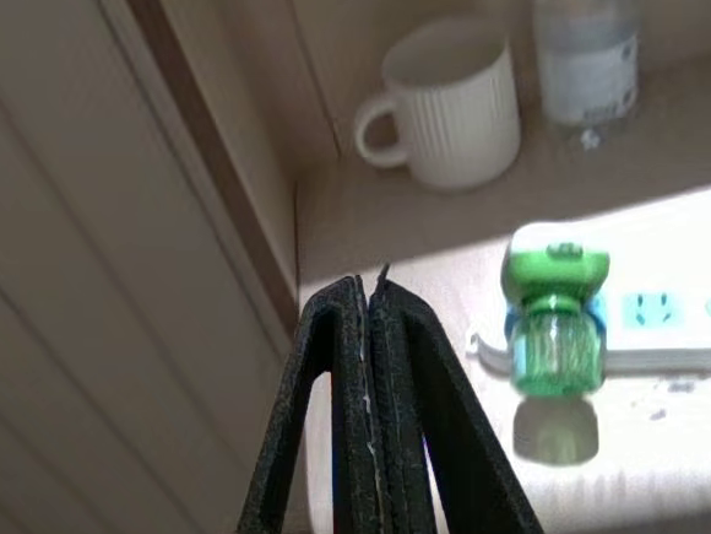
| the white mug distance from lens | 55.8 cm |
| the white mug width estimate | 11.4 cm |
